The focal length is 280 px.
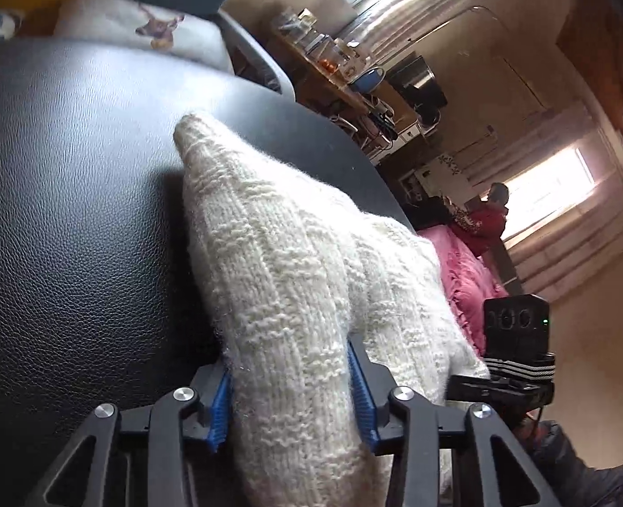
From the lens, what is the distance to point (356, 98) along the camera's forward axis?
1283 millimetres

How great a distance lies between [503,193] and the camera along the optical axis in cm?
200.8

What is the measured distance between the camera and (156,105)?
7.20 inches

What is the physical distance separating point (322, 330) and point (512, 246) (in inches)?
133.11

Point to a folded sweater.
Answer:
(280,278)

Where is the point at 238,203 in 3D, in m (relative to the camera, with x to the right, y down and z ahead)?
(-0.031, -0.021, 0.111)

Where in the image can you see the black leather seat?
(53, 206)

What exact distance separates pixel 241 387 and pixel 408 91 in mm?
2790

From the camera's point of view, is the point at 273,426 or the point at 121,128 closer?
the point at 273,426

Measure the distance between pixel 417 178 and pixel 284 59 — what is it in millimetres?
2048

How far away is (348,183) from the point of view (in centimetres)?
42.8

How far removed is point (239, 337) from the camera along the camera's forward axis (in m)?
0.091

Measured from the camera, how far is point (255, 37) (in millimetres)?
1003

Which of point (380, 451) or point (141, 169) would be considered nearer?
point (380, 451)

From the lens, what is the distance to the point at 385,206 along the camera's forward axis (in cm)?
53.7

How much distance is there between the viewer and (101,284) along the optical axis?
10.1 cm

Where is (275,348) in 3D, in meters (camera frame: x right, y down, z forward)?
(-0.012, 0.032, 0.088)

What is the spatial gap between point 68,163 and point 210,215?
0.107m

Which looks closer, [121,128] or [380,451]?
[380,451]
